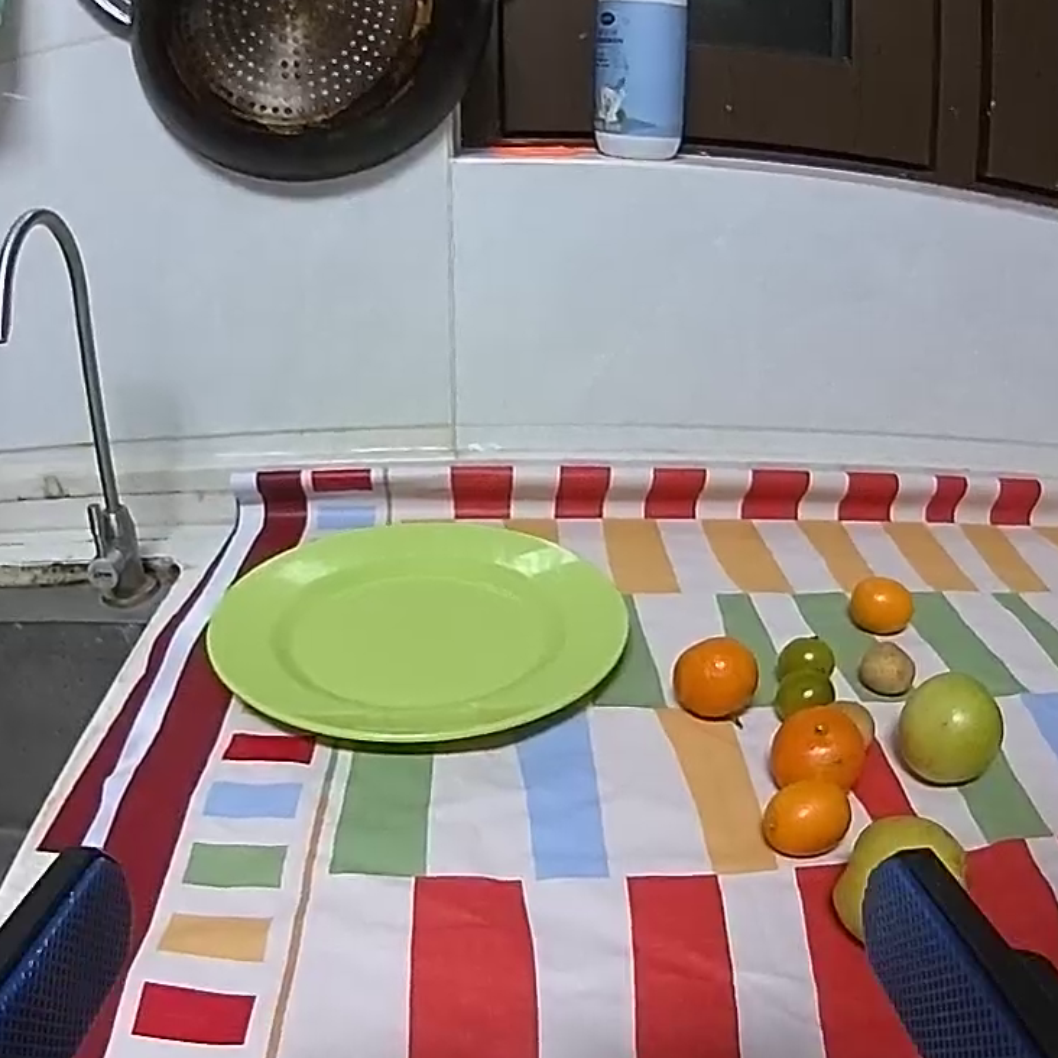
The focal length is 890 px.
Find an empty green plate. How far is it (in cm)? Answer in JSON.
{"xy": [416, 645], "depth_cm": 47.0}
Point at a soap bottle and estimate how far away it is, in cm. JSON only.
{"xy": [639, 39], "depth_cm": 48.7}
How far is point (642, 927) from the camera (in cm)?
30.7
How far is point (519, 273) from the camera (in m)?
0.562
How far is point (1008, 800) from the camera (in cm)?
35.3
